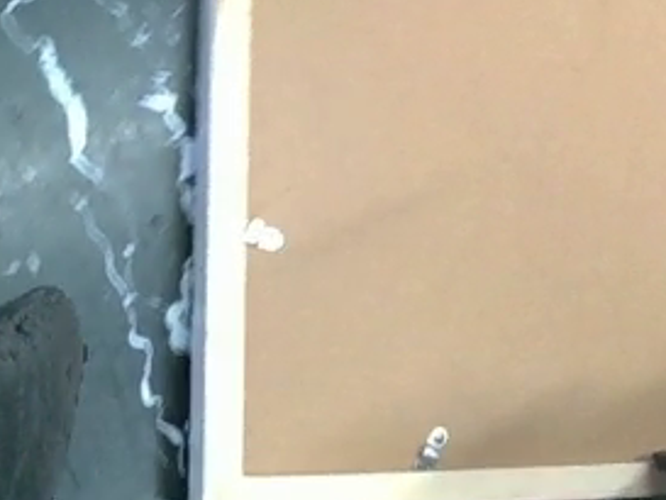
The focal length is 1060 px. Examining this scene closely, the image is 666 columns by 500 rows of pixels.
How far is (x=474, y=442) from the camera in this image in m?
0.477

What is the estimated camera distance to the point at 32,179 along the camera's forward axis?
42.8cm

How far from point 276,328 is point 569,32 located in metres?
0.217

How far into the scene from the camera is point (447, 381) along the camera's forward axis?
475 millimetres

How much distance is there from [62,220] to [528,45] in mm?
239

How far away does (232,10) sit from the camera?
45.6 centimetres

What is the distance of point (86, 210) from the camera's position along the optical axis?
17.10 inches

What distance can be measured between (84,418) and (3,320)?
0.996 ft

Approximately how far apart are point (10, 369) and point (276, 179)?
1.101 feet

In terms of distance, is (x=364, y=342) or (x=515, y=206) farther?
(x=515, y=206)

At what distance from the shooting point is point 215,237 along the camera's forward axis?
1.454ft

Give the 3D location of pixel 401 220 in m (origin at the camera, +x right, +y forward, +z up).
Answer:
(0.032, 0.479, 0.014)

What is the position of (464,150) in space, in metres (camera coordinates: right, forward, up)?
(0.063, 0.496, 0.048)

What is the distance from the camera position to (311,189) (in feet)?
1.528

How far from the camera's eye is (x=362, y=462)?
0.455 metres

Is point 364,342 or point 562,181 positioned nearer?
point 364,342

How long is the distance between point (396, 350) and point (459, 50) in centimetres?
14.8

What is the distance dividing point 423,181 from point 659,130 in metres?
0.142

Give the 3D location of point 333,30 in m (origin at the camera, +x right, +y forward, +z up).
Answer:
(0.001, 0.480, 0.101)

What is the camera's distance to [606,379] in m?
0.508
